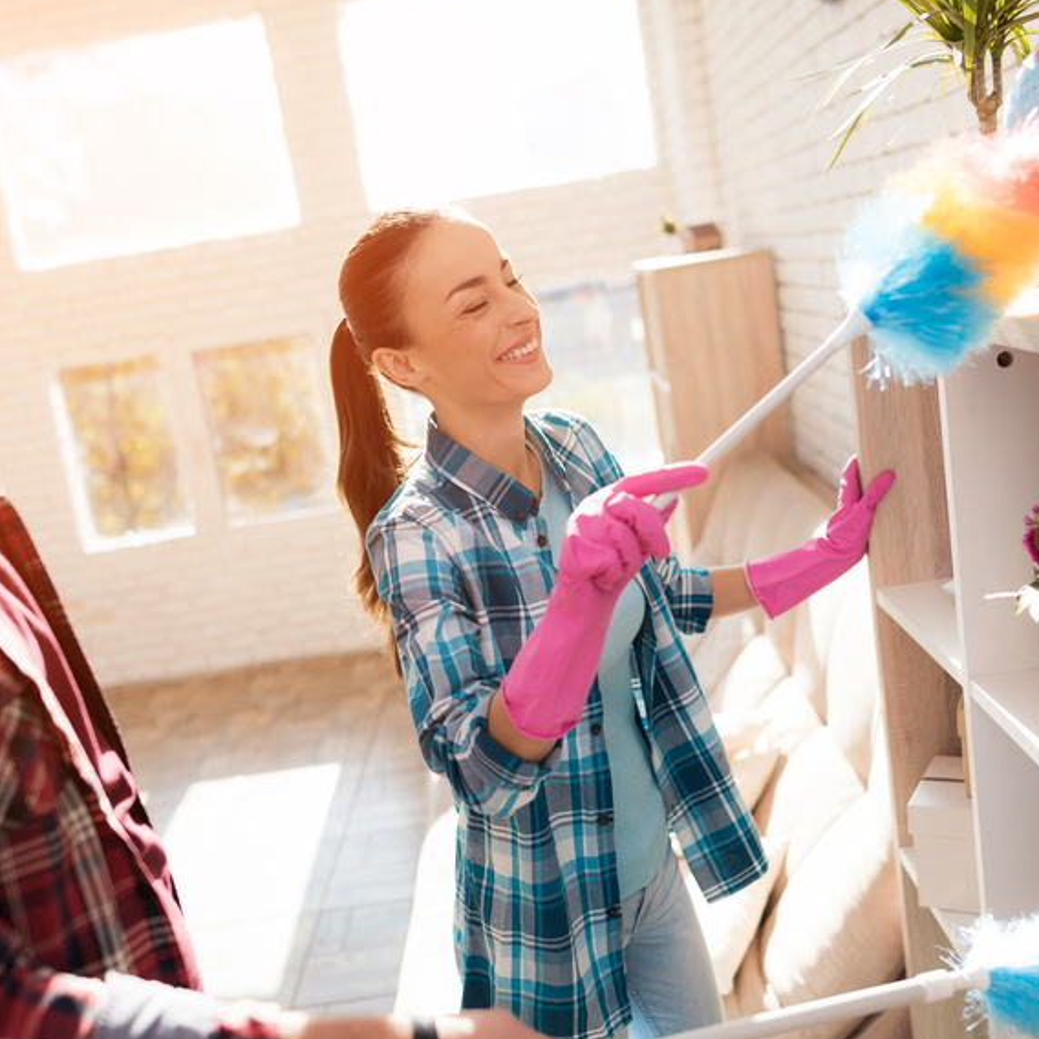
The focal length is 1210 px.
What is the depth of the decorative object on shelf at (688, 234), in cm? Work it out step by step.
Endpoints: (660, 231), (723, 240)
True size ≈ 25.8 cm
Size in the image = √((723 − 660)² + (240 − 231)²) = 64 px
Depth = focal length × true size / size in the image = 1210 × 25.8 / 64 = 487.8 cm
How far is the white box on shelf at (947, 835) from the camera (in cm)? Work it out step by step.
Endpoints: (936, 756), (947, 910)
True size ≈ 19.9 cm
Size in the image = √((947 − 936)² + (910 − 756)²) = 154 px
Depth = focal length × true size / size in the image = 1210 × 19.9 / 154 = 156.4 cm
